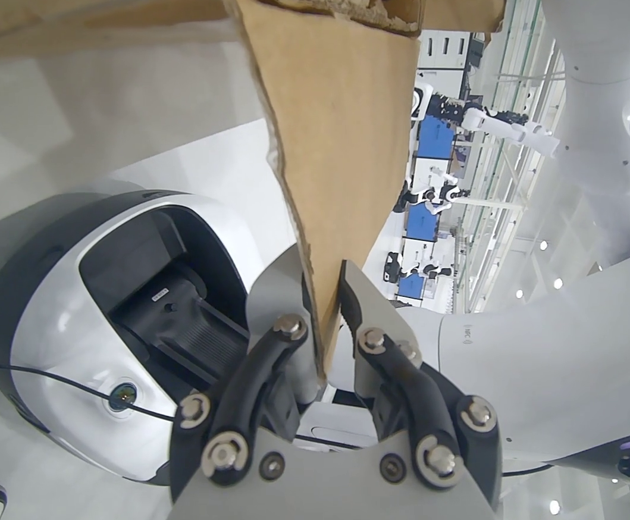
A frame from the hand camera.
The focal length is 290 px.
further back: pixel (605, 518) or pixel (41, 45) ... Pixel (605, 518)
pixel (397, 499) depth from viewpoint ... 5.1cm
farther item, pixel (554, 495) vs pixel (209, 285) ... Pixel (554, 495)
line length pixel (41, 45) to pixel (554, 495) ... 673.5cm
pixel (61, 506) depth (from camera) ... 68.8cm
